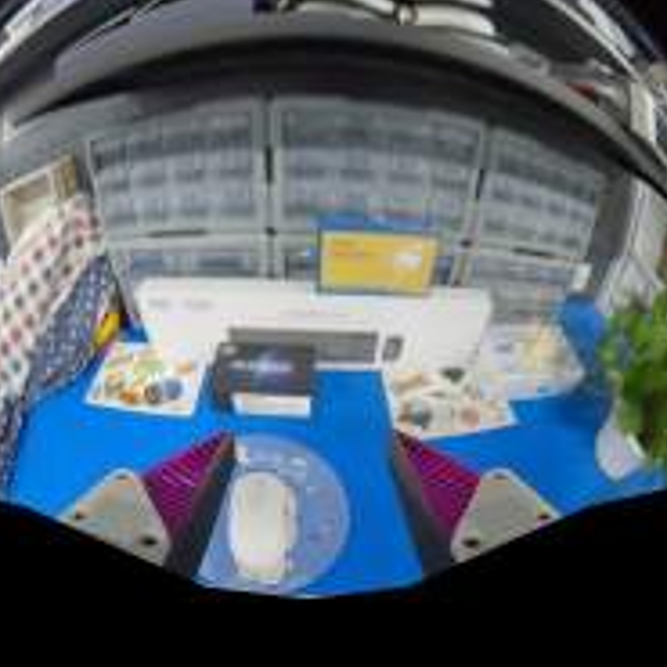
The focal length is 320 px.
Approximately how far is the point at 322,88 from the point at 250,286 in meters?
0.350

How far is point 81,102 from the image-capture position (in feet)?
0.762

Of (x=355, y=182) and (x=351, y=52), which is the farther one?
(x=355, y=182)

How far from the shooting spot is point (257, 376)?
413mm

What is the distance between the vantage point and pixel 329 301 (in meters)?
0.414

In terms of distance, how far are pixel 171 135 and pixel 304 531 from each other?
512 mm

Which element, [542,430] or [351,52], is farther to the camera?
[542,430]

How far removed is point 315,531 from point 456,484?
27.2cm

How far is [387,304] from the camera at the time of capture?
419 millimetres

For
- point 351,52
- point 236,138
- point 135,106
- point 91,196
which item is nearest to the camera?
point 351,52

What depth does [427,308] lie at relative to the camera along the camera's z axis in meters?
0.425

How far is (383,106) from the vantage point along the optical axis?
0.298 m

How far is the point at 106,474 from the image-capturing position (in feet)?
1.023

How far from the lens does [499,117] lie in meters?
0.418

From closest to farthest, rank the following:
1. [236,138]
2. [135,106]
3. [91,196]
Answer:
1. [236,138]
2. [135,106]
3. [91,196]

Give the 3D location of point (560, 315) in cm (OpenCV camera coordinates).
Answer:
(60.2, -3.5, 66.7)

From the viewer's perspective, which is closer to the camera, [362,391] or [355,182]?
[355,182]

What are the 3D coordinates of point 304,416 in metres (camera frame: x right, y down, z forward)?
(-0.039, 0.116, 0.428)

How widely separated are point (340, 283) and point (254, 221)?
14.7 centimetres

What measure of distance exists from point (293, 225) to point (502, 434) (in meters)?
0.436

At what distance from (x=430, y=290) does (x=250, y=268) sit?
265 millimetres

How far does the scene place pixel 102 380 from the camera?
42.8 cm

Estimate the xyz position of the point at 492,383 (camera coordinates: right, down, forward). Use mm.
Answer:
(244, 80, 436)
